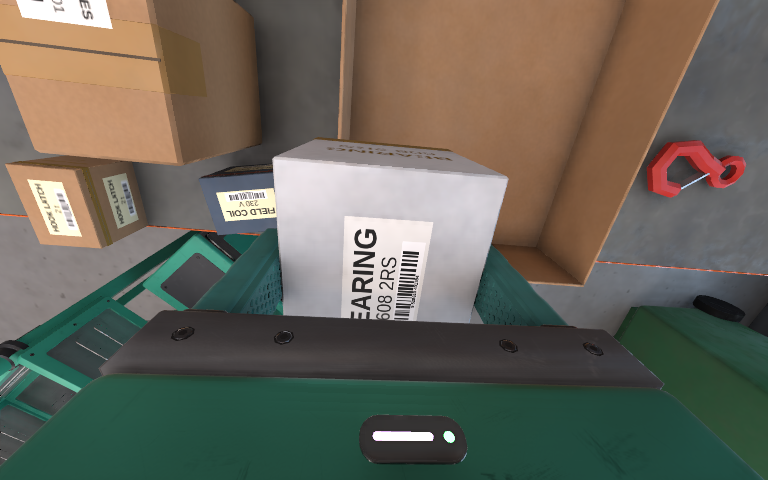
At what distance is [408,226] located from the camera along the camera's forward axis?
4.90 inches

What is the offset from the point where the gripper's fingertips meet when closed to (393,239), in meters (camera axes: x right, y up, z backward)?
(0.008, -0.010, 0.081)

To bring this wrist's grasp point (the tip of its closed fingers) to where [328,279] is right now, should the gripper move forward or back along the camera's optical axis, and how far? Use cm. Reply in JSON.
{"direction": "back", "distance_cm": 7.3}

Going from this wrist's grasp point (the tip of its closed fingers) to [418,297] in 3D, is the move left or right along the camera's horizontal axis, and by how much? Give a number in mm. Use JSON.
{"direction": "right", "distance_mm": 22}

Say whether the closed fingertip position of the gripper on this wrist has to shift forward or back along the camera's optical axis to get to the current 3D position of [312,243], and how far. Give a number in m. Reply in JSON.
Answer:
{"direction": "back", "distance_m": 0.082}

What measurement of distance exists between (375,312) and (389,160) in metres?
0.076

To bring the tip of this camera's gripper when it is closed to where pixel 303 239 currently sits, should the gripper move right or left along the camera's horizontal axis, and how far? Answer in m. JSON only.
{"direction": "left", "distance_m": 0.032}

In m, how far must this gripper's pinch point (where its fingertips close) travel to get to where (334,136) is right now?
0.272

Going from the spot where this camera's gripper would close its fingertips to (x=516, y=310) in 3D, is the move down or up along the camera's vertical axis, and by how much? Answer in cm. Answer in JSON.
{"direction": "down", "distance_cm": 3.7}

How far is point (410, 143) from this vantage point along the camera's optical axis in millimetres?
429

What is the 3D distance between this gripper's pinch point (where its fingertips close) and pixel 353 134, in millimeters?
264

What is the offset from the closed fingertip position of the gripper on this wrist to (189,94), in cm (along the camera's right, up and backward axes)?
(-16.8, 11.9, -3.7)

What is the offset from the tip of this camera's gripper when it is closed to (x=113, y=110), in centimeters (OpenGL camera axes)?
(-21.4, 9.5, -1.5)

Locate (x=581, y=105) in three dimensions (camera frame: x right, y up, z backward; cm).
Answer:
(29.7, 20.2, -41.6)

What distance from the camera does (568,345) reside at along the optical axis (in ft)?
0.250

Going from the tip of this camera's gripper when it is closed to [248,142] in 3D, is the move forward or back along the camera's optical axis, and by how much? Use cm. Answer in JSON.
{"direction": "forward", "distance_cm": 16.5}

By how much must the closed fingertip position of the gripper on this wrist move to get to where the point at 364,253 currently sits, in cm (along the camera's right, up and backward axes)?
(-0.5, -1.6, 7.9)

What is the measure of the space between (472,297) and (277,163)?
112 mm

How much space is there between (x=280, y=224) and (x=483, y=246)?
9.4 centimetres

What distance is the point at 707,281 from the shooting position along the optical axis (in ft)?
5.534
